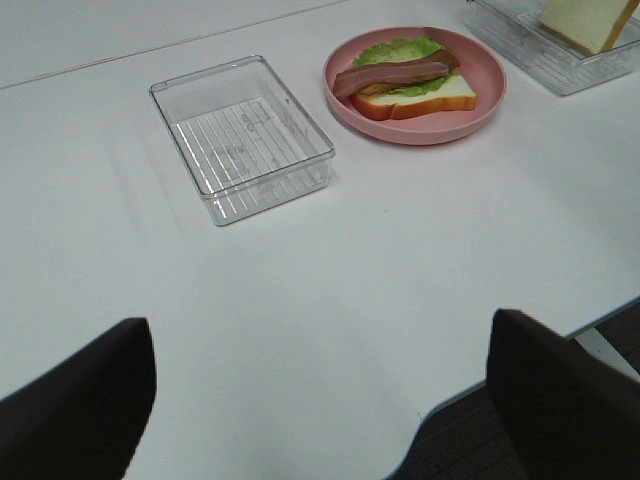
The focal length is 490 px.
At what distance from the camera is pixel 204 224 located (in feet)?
1.539

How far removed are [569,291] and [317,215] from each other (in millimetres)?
227

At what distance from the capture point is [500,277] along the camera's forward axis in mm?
425

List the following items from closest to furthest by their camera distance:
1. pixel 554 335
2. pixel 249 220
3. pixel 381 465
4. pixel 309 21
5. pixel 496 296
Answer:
pixel 554 335
pixel 381 465
pixel 496 296
pixel 249 220
pixel 309 21

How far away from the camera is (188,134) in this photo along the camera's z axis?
21.90 inches

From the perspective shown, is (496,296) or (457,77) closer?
(496,296)

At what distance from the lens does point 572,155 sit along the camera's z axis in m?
0.523

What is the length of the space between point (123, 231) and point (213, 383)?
0.181 m

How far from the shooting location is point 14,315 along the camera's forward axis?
40.8 cm

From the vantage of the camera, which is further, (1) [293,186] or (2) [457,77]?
(2) [457,77]

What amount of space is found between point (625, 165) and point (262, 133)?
383 mm

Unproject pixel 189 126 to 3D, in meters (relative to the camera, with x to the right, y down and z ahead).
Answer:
(-0.147, -0.105, 0.565)

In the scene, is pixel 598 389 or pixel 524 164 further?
pixel 524 164

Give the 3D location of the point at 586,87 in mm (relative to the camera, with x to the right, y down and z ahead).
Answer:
(320, -156, 594)

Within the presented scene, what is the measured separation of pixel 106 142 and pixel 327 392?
1.218 feet

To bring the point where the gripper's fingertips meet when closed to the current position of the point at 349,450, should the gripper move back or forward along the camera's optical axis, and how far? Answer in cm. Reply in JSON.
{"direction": "forward", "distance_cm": 21.5}

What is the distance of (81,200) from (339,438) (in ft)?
1.104

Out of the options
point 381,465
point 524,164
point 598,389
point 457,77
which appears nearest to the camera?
point 598,389

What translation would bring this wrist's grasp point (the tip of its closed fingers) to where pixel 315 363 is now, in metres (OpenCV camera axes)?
(-0.002, 0.079, 0.255)

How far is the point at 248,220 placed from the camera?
1.549 feet

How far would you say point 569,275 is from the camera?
425 millimetres

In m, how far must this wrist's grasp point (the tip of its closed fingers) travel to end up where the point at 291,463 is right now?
0.248

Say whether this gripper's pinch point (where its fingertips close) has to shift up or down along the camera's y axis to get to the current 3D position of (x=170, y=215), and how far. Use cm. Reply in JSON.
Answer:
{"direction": "up", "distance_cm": 3.4}

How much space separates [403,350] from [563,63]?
39.2 cm

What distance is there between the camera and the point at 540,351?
9.6 centimetres

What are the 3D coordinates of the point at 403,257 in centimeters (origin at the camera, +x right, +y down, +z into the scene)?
(7.6, 3.5, 44.0)

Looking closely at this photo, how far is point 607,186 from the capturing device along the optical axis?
49.3 cm
